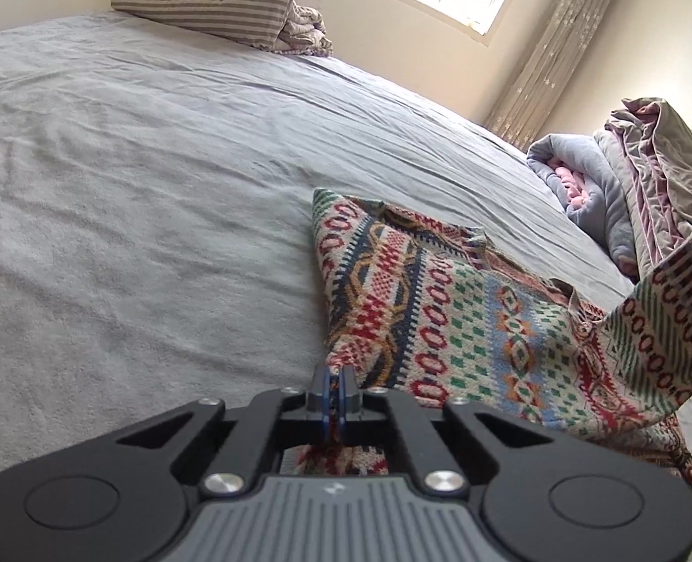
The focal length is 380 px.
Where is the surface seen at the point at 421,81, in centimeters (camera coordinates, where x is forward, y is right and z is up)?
(205.2, 47.1, 123.2)

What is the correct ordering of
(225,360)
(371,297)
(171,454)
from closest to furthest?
1. (171,454)
2. (225,360)
3. (371,297)

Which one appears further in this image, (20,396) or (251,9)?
(251,9)

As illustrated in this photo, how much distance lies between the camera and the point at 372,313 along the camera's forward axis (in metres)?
0.19

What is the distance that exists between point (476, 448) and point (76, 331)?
0.16m

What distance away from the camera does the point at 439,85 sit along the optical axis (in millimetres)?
2059

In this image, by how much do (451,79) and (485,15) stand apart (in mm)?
526

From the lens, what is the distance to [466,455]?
76 mm

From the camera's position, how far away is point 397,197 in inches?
15.07

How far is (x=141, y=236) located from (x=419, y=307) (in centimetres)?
17.1

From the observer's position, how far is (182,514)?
47 mm

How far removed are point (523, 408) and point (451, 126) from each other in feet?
3.18

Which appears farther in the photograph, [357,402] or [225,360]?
[225,360]

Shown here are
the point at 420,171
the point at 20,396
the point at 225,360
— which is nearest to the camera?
the point at 20,396

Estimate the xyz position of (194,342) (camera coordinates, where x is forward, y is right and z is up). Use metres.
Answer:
(0.164, -0.070, -0.029)

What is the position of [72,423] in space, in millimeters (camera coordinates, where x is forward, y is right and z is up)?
(108, -105, -55)

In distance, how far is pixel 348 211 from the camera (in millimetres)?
264

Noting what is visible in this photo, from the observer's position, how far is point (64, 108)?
10.09 inches

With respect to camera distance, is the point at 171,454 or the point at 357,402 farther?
the point at 357,402

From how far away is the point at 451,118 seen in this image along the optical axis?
1107mm

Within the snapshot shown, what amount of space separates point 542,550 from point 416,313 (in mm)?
177

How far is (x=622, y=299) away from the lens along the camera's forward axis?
541 millimetres

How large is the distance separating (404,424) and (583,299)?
46.0cm
